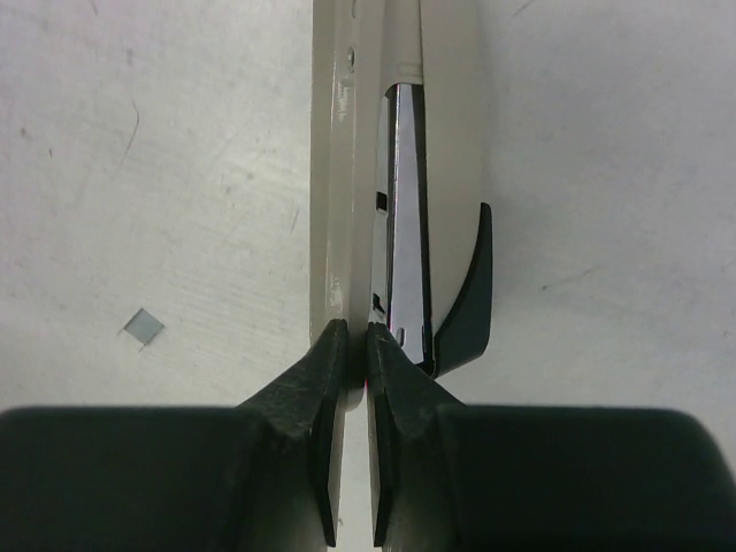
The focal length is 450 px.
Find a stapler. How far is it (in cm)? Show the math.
Pixel: (403, 244)
Edges: (311, 188), (482, 188)
Size in pixels = 482 - 311 = 171 px
Real size ≈ 5.1 cm
Distance = focal length × real size / size in pixels = 450 × 5.1 / 171 = 13.4 cm
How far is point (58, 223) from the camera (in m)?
0.189
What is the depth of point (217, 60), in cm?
15.2
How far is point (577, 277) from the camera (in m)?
0.176
